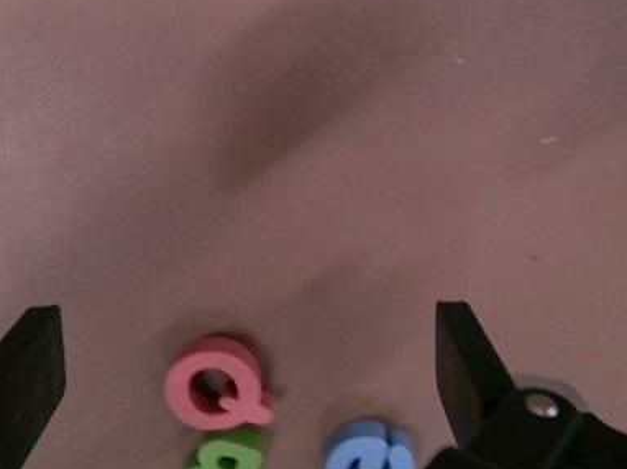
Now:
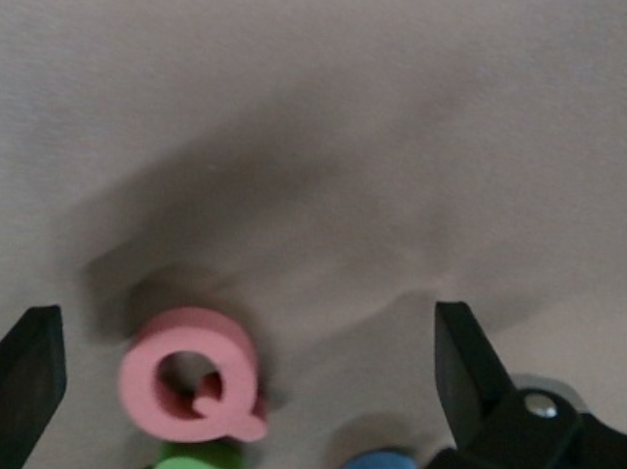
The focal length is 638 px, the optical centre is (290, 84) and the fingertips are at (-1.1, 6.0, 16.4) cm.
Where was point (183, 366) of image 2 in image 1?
[209, 378]
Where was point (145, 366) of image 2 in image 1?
[182, 380]
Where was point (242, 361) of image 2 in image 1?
[249, 371]
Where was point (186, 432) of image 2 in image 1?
[216, 423]
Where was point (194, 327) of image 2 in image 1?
[214, 351]
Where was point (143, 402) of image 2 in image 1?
[184, 405]
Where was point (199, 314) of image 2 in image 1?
[215, 341]
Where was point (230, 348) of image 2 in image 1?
[240, 363]
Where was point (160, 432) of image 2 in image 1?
[198, 424]
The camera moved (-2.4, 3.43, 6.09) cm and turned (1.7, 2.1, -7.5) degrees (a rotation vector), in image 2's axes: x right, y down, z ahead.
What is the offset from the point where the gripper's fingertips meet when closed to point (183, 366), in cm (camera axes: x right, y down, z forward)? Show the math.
In image 1: (209, 378)
Lens distortion: small
Corrected for the turn = (209, 378) rotated by (-1.7, -2.1, 7.5) degrees = (144, 388)
Parallax in x = 144 − 183 = -39 px
Pixels from centre = 144 − 290 = -146 px
Depth = (focal length × move right − pixels from centre × move ahead) / parallax = (638 × (-2.4) − (-146) × 6.09) / (-39) = (-1531.2 − (-889.14)) / (-39) = -642.06 / (-39) = 16.5 cm
Right of the camera = (x − centre x) × depth / focal length = (183 − 290) × 16.5 / 638 = -2.8 cm
Down from the camera = (y − centre y) × depth / focal length = (366 − 84) × 16.5 / 638 = 7.3 cm
From the fingertips = (right, down, depth) − fingertips = (-2.8, 7.3, 16.5) − (-1.1, 6.0, 16.4) = (-1.7, 1.3, 0.1) cm
Between the fingers? maybe
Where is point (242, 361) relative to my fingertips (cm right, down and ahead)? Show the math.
In image 1: (249, 371)
Lens distortion: small
Corrected for the turn = (249, 371) rotated by (-1.7, -2.1, 7.5) degrees = (186, 386)
Parallax in x = 186 − 242 = -56 px
Pixels from centre = 186 − 290 = -104 px
Depth = (focal length × move right − pixels from centre × move ahead) / parallax = (638 × (-2.4) − (-104) × 6.09) / (-56) = (-1531.2 − (-633.36)) / (-56) = -897.84 / (-56) = 16.0 cm
Right of the camera = (x − centre x) × depth / focal length = (242 − 290) × 16.0 / 638 = -1.2 cm
Down from the camera = (y − centre y) × depth / focal length = (361 − 84) × 16.0 / 638 = 6.9 cm
From the fingertips = (right, down, depth) − fingertips = (-1.2, 6.9, 16.0) − (-1.1, 6.0, 16.4) = (-0.1, 0.9, -0.4) cm
Between the fingers? yes
